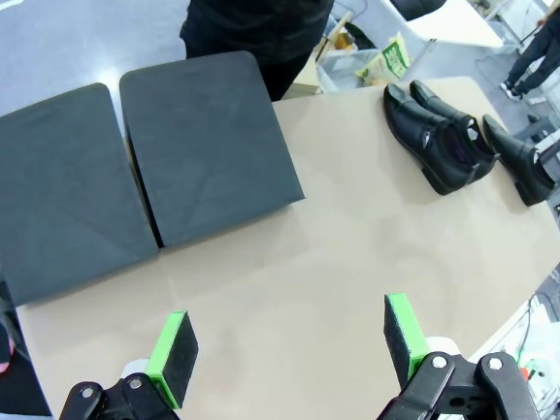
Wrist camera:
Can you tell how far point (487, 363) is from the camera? 0.085 m
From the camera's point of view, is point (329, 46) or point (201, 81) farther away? point (329, 46)
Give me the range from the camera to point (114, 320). 0.432 m
